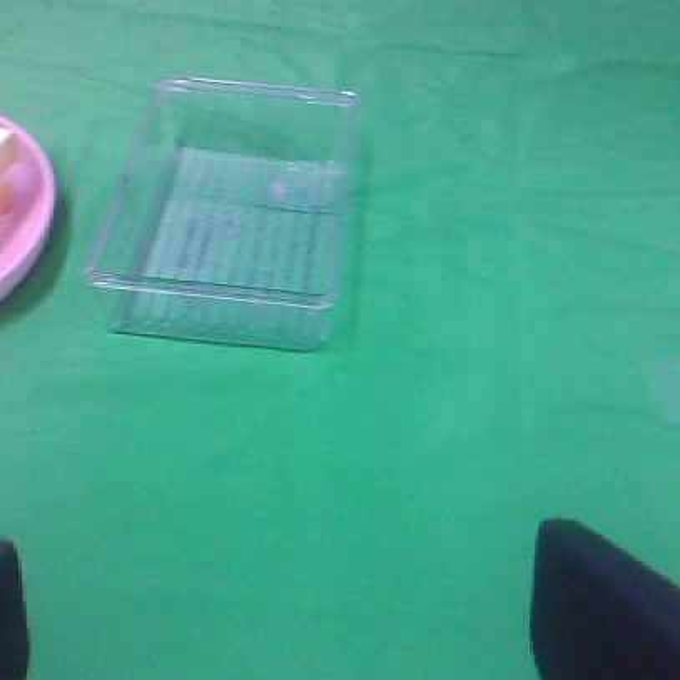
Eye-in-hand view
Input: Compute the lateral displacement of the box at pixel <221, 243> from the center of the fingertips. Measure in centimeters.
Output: left: 1.9 centimetres
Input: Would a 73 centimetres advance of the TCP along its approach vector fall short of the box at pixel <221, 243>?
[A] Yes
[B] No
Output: [B] No
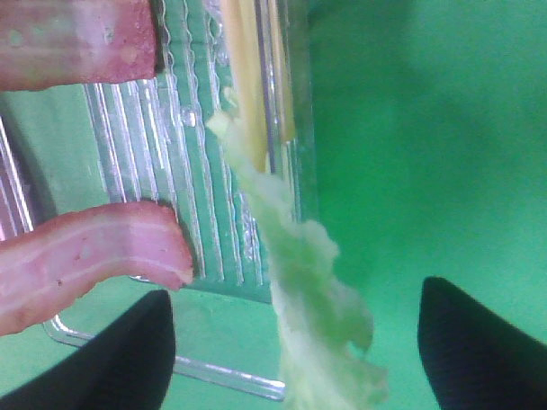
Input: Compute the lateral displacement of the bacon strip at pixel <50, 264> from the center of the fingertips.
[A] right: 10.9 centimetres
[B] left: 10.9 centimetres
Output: [B] left: 10.9 centimetres
